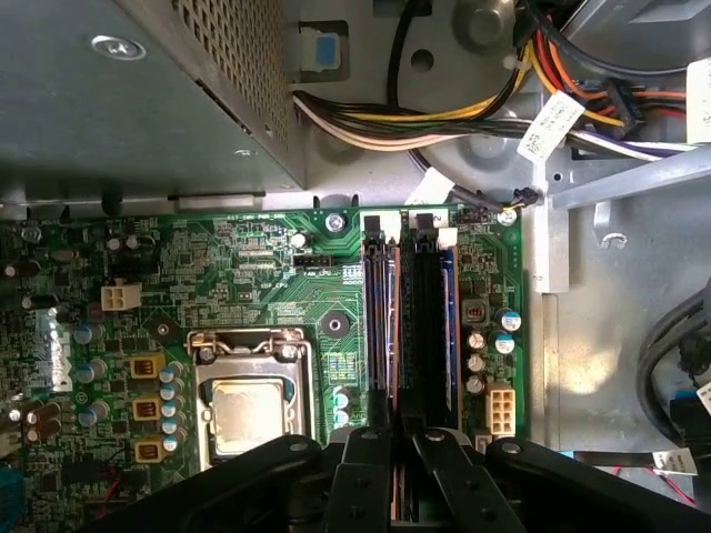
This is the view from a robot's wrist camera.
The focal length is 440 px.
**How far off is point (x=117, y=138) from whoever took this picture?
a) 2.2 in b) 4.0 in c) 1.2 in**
b

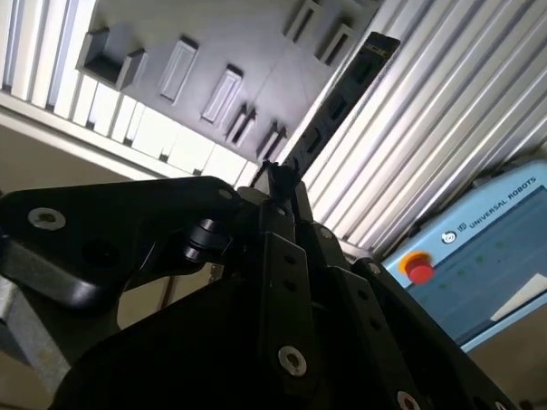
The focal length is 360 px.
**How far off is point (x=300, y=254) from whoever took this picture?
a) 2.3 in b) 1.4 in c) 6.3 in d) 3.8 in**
d

